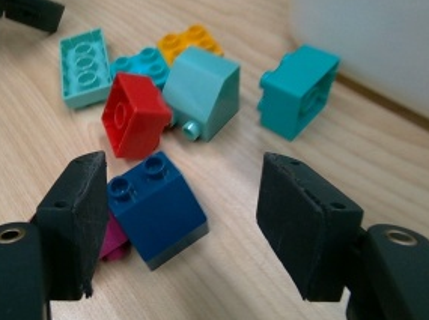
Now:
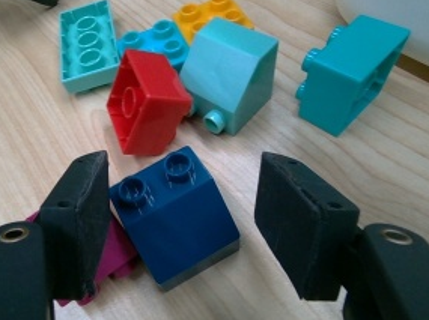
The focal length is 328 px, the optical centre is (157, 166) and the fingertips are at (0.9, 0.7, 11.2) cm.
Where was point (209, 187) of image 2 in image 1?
[179, 182]
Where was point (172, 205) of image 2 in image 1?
[151, 197]
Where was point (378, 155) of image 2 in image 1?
[323, 156]
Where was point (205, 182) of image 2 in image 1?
[175, 178]
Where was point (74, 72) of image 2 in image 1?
[73, 91]
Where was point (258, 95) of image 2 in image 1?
[226, 108]
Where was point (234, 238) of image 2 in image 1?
[202, 220]
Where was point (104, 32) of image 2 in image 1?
[98, 56]
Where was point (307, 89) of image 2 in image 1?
[265, 103]
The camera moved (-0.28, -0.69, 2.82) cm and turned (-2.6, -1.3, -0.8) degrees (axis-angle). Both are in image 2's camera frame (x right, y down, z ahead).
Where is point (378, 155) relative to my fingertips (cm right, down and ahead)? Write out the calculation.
Match in image 1: (323, 156)
Lens distortion: small
Without the rotation = (323, 156) rotated by (2.6, 1.3, 0.8) degrees = (333, 143)
Disparity in x = 333 - 378 = -45 px
Pixels from centre = 333 - 157 = 176 px
Depth = (focal length × move right - pixels from centre × move ahead) / disparity = (328 × (-0.28) - 176 × 2.82) / (-45) = (-91.84 - 496.32) / (-45) = -588.16 / (-45) = 13.1 cm
Right of the camera = (x - centre x) × depth / focal length = (378 - 157) × 13.1 / 328 = 8.8 cm
Down from the camera = (y - centre y) × depth / focal length = (155 - 166) × 13.1 / 328 = -0.4 cm
Offset = (right, down, depth) - fingertips = (8.8, -0.4, 13.1) - (0.9, 0.7, 11.2) = (7.9, -1.1, 1.9) cm
Between the fingers? no
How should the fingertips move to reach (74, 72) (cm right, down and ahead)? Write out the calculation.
Match in image 1: (73, 91)
Lens distortion: small
Without the rotation = (73, 91) rotated by (2.6, 1.3, 0.8) degrees = (81, 74)
Disparity in x = 81 - 74 = 7 px, too small to triangulate
Estimated depth ≈ 17.8 cm
Right of the camera = (x - centre x) × depth / focal length = (74 - 157) × 17.8 / 328 = -4.5 cm
Down from the camera = (y - centre y) × depth / focal length = (72 - 166) × 17.8 / 328 = -5.1 cm
Offset = (right, down, depth) - fingertips = (-4.5, -5.1, 17.8) - (0.9, 0.7, 11.2) = (-5.4, -5.8, 6.6) cm
Between the fingers? no
